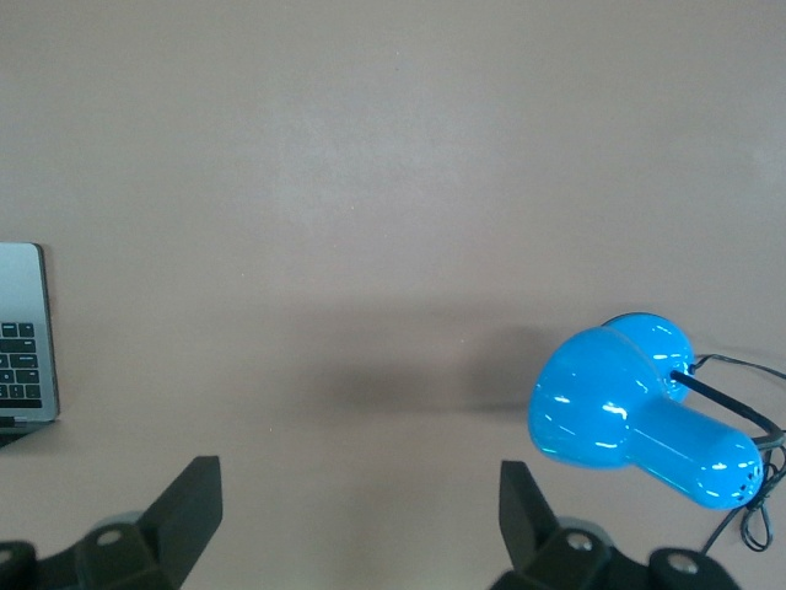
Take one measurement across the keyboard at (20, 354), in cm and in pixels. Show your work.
Actual span ~ 10.2 cm
Edge pixels: (20, 322), (20, 407)
Span in pixels = 407 - 322 = 85 px
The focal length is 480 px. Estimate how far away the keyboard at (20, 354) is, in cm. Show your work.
Depth = focal length * actual span / span in pixels = 480 * 10.2 / 85 = 57.6 cm
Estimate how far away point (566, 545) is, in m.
0.102
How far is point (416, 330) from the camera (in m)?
0.567
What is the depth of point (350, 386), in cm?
57.5
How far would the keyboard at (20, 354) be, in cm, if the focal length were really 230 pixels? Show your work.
Depth = focal length * actual span / span in pixels = 230 * 10.2 / 85 = 27.6 cm
